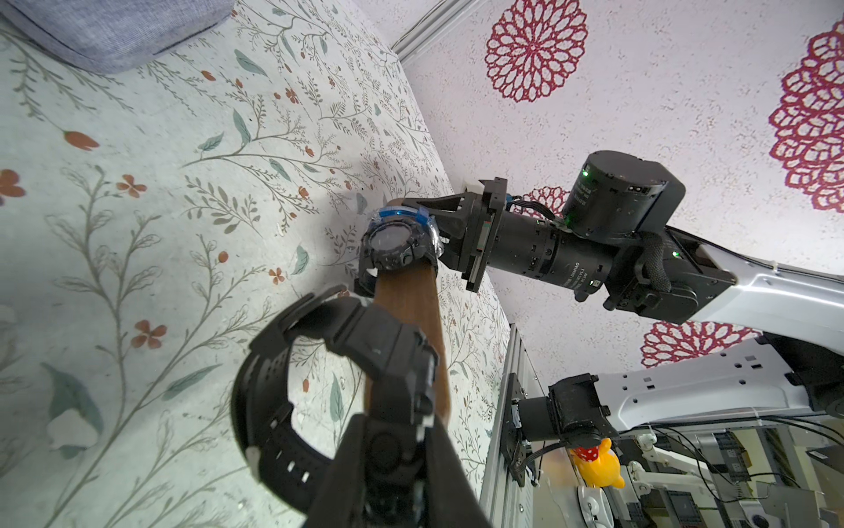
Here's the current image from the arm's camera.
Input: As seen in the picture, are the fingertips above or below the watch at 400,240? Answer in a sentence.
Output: In the picture, the fingertips are below the watch at 400,240.
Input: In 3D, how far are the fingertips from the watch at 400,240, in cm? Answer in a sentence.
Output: Distance from the claw tips to the watch at 400,240 is estimated at 13.1 cm.
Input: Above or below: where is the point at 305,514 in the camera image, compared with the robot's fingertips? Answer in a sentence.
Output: The point at 305,514 appears below the robot's fingertips in the camera image.
